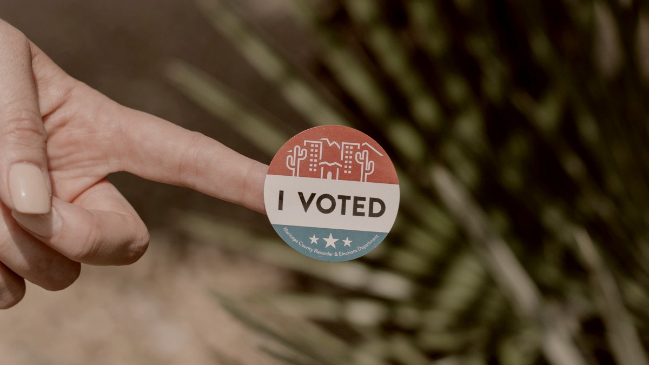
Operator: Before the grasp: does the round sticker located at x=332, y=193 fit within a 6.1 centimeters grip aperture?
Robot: yes
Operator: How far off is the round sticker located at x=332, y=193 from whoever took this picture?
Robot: Approximately 21.6 centimeters.
